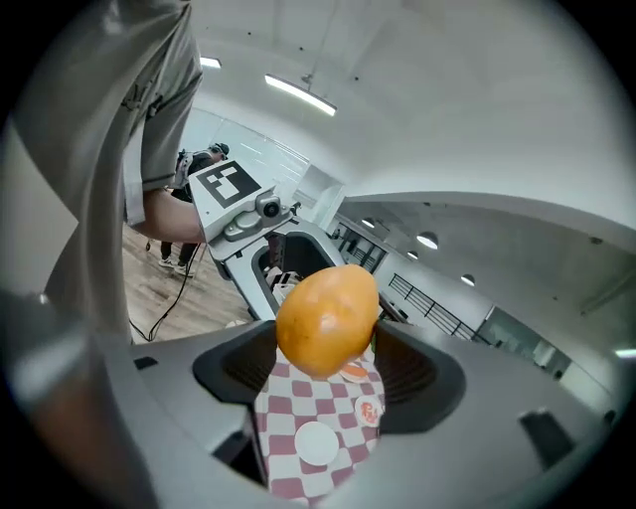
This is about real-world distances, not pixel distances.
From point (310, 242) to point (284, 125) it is 3.87 meters.
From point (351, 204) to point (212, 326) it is 6.09 meters.
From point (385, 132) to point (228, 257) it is 3.90 meters.
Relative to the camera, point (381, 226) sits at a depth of 5.76 meters.
